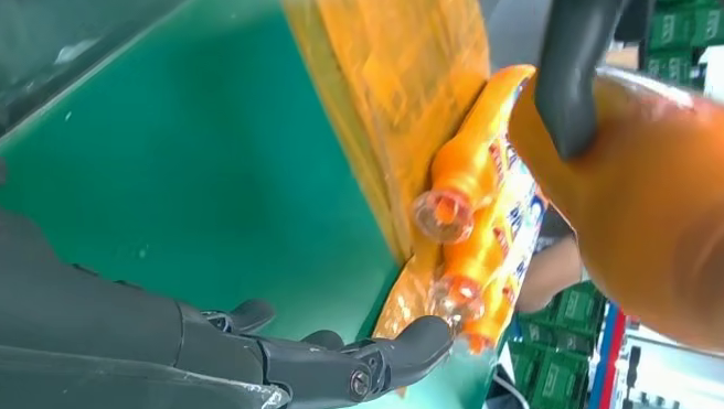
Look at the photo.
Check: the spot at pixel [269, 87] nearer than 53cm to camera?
Yep
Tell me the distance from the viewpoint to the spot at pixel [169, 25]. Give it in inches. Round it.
Depth: 10in.
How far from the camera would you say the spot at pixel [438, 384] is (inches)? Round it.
Around 25in.
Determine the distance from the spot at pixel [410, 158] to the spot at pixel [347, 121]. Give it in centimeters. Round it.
The distance is about 11cm.
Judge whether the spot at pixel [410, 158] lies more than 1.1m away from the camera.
Nope
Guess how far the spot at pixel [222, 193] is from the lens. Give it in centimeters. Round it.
Approximately 30cm.
